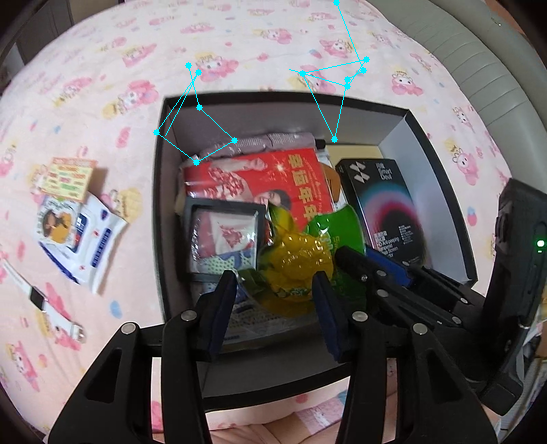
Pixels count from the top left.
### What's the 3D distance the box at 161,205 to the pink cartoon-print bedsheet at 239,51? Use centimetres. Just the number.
37

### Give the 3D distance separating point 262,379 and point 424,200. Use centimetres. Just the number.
28

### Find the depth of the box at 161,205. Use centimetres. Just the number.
13

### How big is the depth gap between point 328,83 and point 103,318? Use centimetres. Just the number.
16

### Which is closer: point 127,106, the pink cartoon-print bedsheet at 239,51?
point 127,106

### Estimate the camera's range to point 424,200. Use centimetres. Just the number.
23

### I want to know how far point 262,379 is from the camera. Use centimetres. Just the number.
11

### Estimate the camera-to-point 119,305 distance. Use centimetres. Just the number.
17

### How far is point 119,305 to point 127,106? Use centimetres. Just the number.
28

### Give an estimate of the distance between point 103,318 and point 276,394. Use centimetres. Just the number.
20

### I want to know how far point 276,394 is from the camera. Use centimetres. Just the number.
9

